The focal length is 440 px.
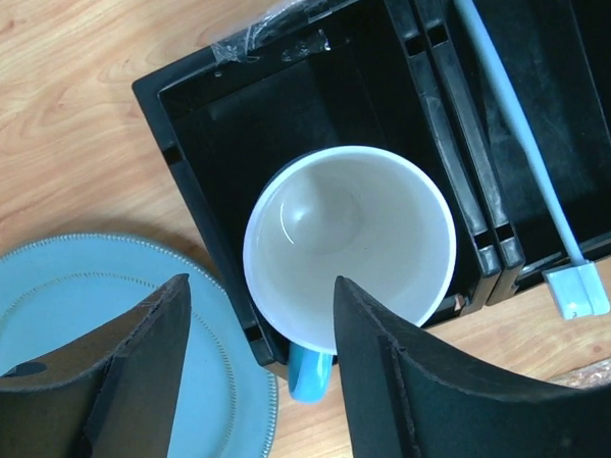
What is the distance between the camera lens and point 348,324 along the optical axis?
0.398 feet

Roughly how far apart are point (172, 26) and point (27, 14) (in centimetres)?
8.7

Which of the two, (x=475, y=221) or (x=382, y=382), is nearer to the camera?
(x=382, y=382)

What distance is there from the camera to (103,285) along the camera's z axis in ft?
0.869

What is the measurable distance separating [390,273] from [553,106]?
0.154m

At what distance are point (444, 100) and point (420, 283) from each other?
0.253ft

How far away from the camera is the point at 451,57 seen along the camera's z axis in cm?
18.7

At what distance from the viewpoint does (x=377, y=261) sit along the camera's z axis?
0.220m

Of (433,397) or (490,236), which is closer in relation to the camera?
(433,397)

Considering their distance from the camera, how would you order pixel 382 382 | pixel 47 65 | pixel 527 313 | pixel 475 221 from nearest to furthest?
pixel 382 382, pixel 475 221, pixel 47 65, pixel 527 313

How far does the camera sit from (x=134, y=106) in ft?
0.845

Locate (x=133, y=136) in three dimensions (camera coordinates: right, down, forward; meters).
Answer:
(-0.105, -0.057, 0.261)

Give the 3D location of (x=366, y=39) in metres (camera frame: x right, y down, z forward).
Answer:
(0.030, -0.094, 0.221)

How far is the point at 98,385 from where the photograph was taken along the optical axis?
0.203ft

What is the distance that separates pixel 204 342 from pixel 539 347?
0.218 metres

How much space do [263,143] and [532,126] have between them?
0.522 ft

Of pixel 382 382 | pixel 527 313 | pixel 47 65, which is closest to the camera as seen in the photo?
pixel 382 382

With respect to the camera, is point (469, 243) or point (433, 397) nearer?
point (433, 397)

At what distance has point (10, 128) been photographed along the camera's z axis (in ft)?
0.836

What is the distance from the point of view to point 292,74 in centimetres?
25.8

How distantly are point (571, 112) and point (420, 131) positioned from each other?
0.127 metres

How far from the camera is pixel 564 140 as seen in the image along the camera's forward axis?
0.898ft

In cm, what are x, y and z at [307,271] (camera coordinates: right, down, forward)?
(0.1, 2.2, 23.0)
